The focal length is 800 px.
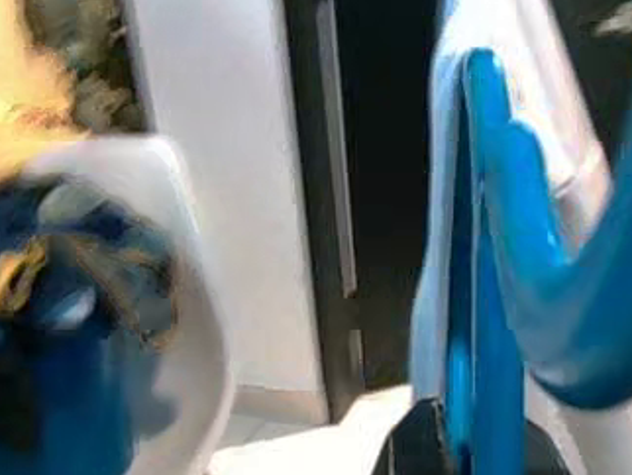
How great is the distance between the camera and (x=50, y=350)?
2.848ft

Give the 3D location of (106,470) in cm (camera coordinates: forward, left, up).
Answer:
(96.8, 25.4, -28.4)

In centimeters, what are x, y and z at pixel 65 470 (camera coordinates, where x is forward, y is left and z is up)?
(91.9, 28.8, -26.9)

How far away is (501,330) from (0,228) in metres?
0.957

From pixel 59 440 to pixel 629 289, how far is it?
94.1cm

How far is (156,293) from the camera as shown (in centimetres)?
96.9

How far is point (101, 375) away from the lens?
37.59 inches

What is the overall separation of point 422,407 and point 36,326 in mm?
828

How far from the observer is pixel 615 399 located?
0.059 metres

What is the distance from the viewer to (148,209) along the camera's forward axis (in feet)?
3.624

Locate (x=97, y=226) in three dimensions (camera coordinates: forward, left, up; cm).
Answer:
(96.7, 25.6, 1.0)

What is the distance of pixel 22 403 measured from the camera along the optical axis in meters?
0.877

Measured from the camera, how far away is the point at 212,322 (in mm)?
1108

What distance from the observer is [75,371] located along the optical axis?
0.908 m

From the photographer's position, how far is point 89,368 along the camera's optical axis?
927 millimetres
